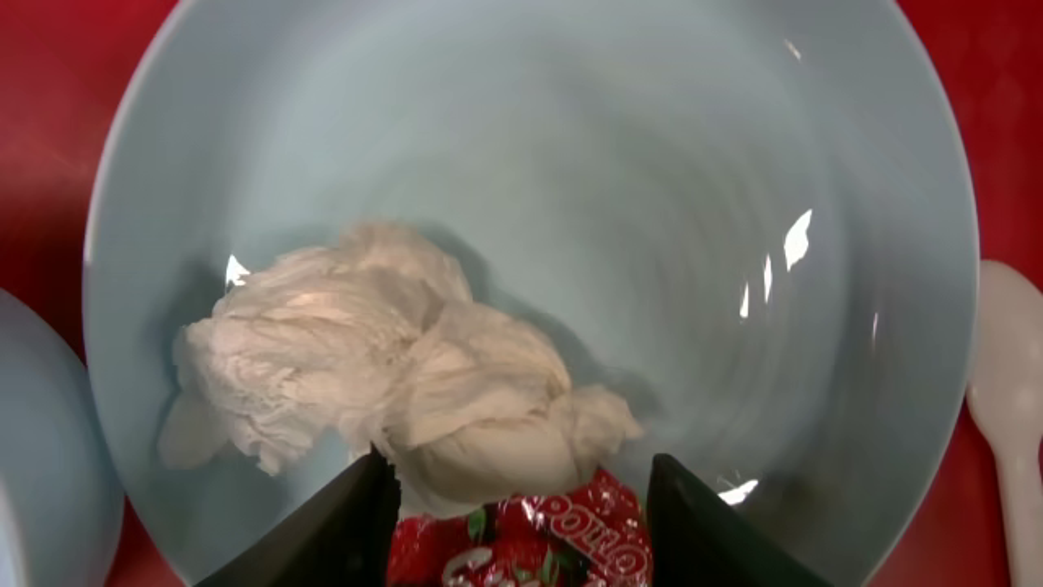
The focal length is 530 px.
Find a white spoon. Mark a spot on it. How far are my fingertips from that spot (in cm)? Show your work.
Where the fingertips would meet: pixel (517, 482), depth: about 9.5 cm
White spoon: pixel (1004, 393), depth: about 14.9 cm
Ahead = object depth - fingertip depth = 14.9 - 9.5 = 5.4 cm
Right of the fingertips: about 13.8 cm
Down from the fingertips: about -0.6 cm
Straight-line distance = sqrt(ahead^2 + right^2 + down^2) = sqrt(5.4^2 + 13.8^2 + (-0.6)^2) = 14.8 cm
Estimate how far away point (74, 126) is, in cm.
10.8
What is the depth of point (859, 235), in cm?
13.6
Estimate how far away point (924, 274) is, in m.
0.13
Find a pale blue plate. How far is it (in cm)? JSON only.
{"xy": [675, 162], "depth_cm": 13.2}
